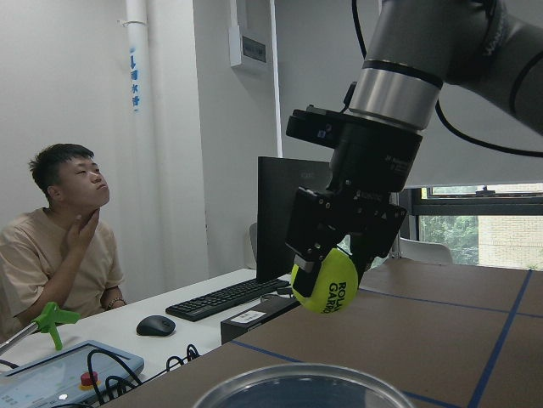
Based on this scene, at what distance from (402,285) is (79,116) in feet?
7.15

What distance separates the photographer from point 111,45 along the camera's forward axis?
2.56 m

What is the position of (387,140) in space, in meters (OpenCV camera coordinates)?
(0.100, -0.056, 0.340)

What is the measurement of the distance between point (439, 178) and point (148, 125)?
1.82 meters

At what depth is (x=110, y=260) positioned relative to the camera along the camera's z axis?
1536mm

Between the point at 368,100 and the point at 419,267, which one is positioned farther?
the point at 419,267

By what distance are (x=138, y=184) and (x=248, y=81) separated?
999 mm

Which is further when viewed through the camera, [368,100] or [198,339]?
[198,339]

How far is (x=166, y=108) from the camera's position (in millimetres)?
2424

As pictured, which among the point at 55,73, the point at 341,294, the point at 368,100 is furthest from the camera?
the point at 55,73

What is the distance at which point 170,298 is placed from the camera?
4.462ft

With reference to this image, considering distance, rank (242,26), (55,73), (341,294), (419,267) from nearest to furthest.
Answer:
(341,294), (419,267), (55,73), (242,26)

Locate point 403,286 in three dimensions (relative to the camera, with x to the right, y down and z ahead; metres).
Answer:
(0.332, 0.204, 0.991)

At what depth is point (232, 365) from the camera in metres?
0.62

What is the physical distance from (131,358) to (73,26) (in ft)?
7.41

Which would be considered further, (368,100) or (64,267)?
(64,267)

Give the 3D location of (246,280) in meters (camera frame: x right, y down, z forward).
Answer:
(-0.100, 0.295, 1.565)

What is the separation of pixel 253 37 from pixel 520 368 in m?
2.55

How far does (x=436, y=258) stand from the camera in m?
1.95

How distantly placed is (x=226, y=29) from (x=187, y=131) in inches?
28.79

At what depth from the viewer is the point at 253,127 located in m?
2.72

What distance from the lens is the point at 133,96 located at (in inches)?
95.18

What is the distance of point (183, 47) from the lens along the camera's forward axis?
2.32 m
